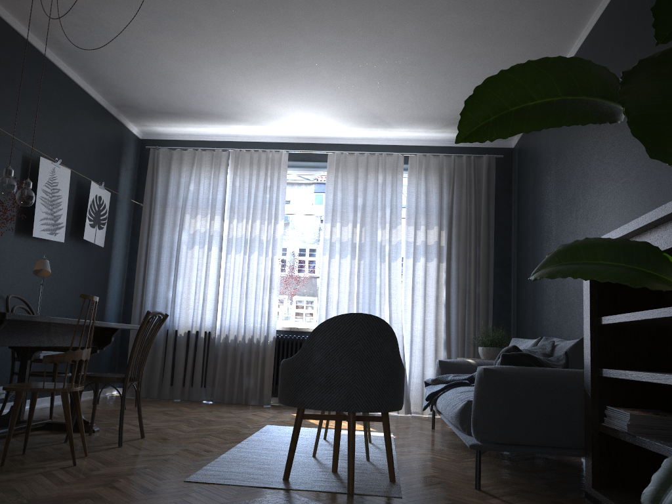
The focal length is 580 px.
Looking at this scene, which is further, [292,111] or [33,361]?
[292,111]

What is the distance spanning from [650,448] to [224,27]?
3.91 m

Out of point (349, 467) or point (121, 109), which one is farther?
point (121, 109)

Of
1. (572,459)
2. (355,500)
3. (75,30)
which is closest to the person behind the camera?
(355,500)

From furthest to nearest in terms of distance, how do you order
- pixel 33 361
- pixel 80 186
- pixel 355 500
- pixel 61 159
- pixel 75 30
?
pixel 80 186 → pixel 61 159 → pixel 75 30 → pixel 33 361 → pixel 355 500

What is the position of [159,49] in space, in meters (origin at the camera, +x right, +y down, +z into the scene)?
(-1.45, -1.75, 4.80)

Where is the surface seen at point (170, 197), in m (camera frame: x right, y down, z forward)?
(-1.87, -0.71, 6.56)

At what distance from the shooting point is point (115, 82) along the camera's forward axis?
17.9ft

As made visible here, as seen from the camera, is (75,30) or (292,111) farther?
(292,111)

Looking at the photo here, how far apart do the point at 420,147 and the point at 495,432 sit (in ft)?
14.2

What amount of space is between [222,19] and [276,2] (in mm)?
494

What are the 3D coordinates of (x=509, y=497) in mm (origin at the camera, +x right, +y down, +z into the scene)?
(804, 1095, 2695)

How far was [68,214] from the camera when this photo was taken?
5367mm

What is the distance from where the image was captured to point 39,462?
2913 mm

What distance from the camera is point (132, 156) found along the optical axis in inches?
263

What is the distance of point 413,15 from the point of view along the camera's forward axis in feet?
13.5

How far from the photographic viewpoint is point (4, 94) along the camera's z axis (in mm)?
4414

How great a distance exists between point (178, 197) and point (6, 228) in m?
2.24

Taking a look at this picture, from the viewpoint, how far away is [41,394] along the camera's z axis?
5.05 m

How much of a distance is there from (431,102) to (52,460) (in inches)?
169

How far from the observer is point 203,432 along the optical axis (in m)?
4.11

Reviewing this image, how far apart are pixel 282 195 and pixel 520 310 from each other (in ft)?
9.17

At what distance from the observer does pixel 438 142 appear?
21.5ft
